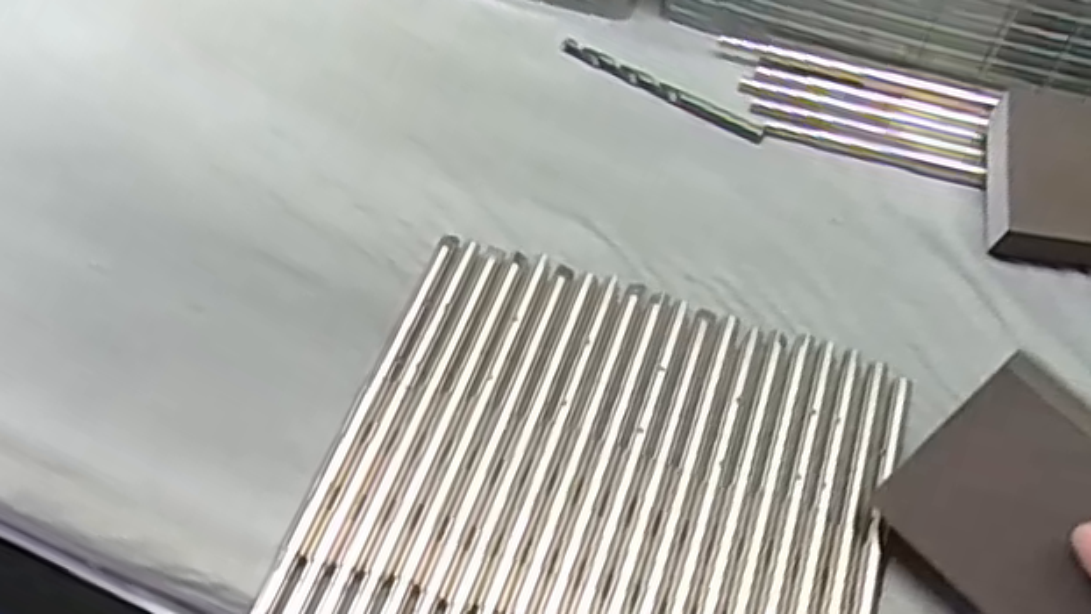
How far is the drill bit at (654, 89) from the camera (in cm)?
48.9
